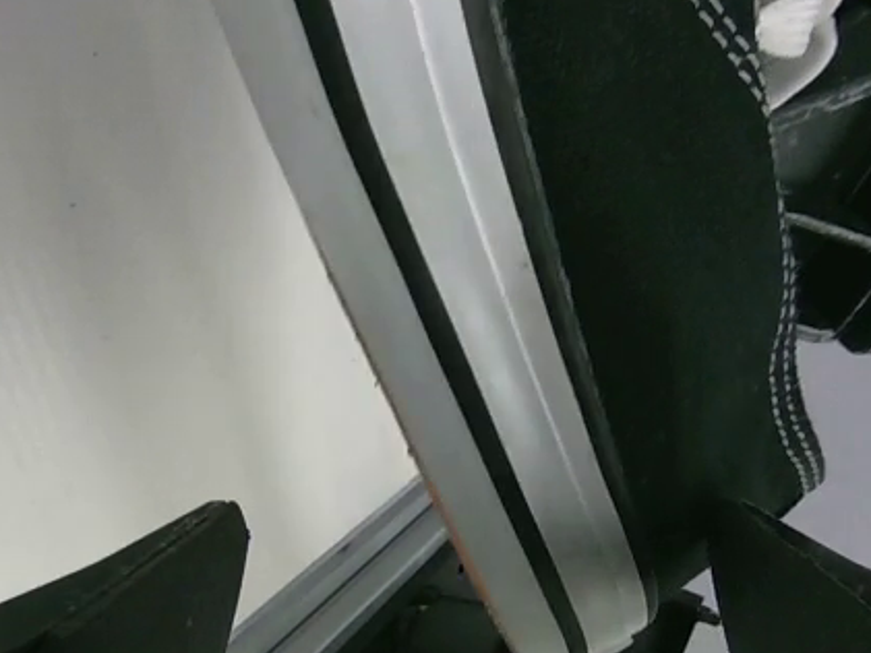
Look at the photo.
Compute the distance along the gripper's forward axis from the finger tips to the black-and-white sneaker at column 514, row 110. Report lengths in millimetres.
About 6 mm.
State the lateral offset of the black-and-white sneaker at column 514, row 110 with respect to the gripper tips. Report lengths in millimetres.
Right by 4 mm.
